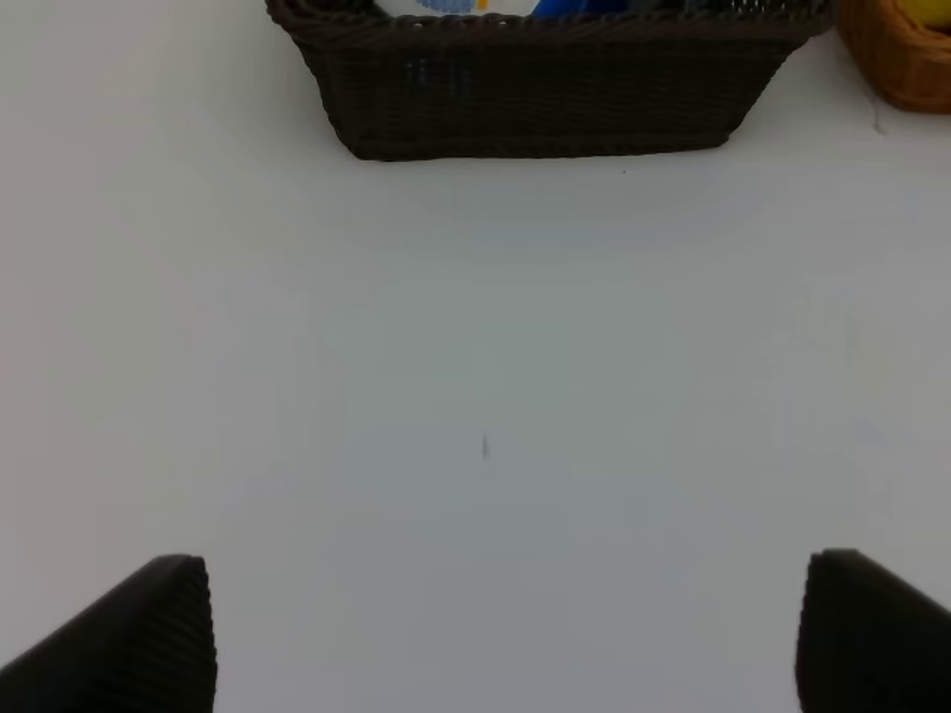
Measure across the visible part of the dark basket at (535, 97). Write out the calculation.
Physical size ~ 25.1 cm
Edge pixels: (317, 80), (770, 80)
Apparent size = 770 - 317 = 453 px
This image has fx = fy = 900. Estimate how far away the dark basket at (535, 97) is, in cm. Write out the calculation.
Depth = focal length * physical size / apparent size = 900 * 25.1 / 453 = 49.9 cm
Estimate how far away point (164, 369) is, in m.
0.442
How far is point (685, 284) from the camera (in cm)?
49.6
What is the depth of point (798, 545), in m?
0.407
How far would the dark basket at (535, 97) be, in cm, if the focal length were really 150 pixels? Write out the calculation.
Depth = focal length * physical size / apparent size = 150 * 25.1 / 453 = 8.3 cm
